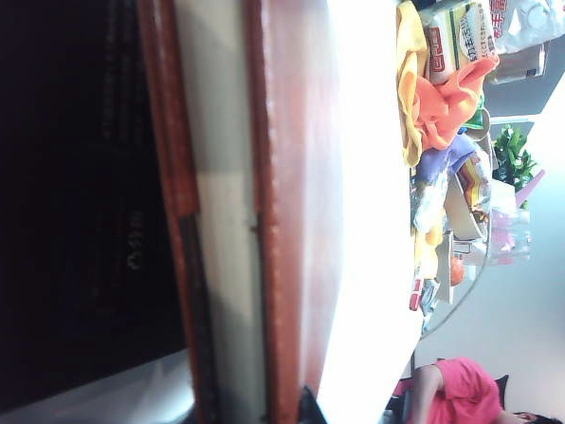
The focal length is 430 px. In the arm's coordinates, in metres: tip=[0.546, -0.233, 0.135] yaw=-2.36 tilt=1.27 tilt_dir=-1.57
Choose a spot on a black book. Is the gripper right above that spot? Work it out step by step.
Black book: pixel (83, 190)
Where the gripper would land: (64, 382)
Offset right in the image ≈ -0.007 m, after correcting for the viewing angle (in raw pixels, the point is right of the landing spot)
Offset up in the image ≈ 0.052 m
Image right, in the arm's axes = (cos(yaw), sin(yaw)) = (cos(-2.36), sin(-2.36)) = (-0.710, -0.704)
Image up, in the arm's axes = (-sin(yaw), cos(yaw)) = (0.704, -0.710)
Move = offset right · image right + offset up · image up = -0.007 · (-0.710, -0.704) + 0.052 · (0.704, -0.710) = (0.042, -0.032) m
Goal = tip + move = (0.546, -0.233) + (0.042, -0.032) = (0.588, -0.265) m
Distance to move = √(0.042² + (-0.032)²) = 0.053 m
Lined up (within 0.02 m)? 0.053 ≥ 0.02, so no
